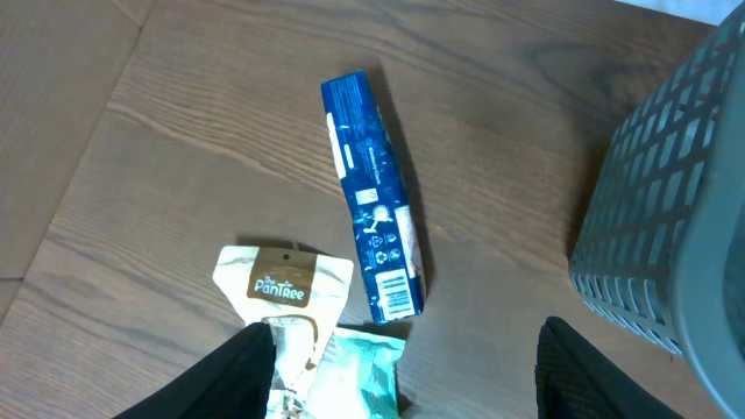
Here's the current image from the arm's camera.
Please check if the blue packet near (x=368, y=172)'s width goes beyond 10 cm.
No
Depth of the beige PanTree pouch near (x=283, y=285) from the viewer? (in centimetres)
Approximately 42 cm
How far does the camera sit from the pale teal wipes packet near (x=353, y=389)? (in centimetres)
Approximately 40 cm
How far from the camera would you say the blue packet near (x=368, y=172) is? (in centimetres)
Approximately 40 cm
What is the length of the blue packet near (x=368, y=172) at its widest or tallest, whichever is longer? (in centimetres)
Approximately 26 cm
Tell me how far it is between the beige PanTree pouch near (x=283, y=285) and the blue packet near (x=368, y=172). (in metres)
Approximately 0.16 m
